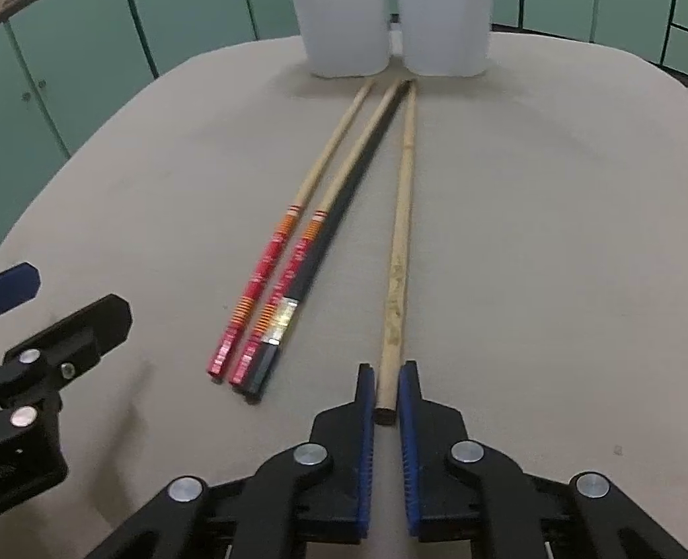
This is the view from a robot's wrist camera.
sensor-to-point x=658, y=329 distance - 12.2 centimetres
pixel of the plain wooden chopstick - x=399, y=230
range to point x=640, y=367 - 11.5 centimetres
